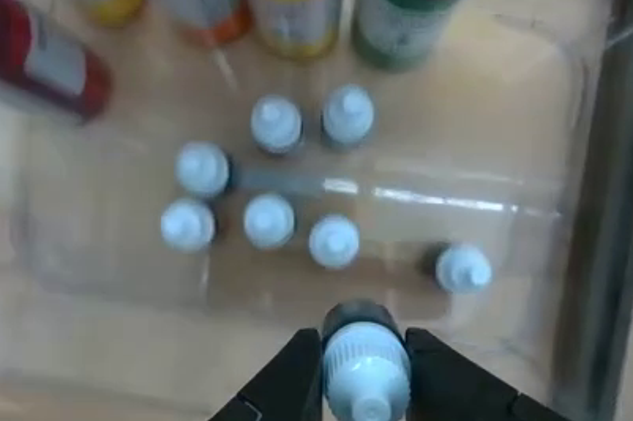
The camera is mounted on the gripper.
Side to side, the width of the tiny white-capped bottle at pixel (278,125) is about 0.7 in.
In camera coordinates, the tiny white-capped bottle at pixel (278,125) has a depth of 6.6 in.
